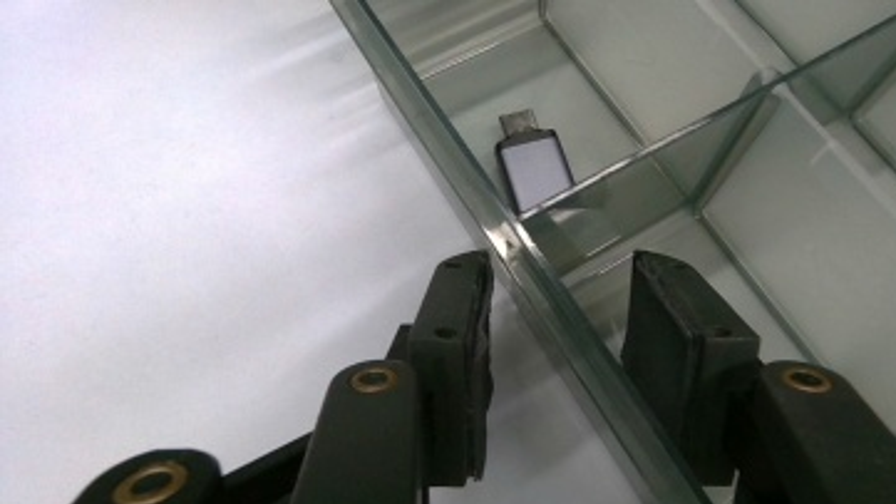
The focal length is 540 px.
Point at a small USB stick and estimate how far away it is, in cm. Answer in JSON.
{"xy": [532, 155], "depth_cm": 11.7}
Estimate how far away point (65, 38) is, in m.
0.13
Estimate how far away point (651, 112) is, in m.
0.12
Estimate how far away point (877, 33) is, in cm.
9.0
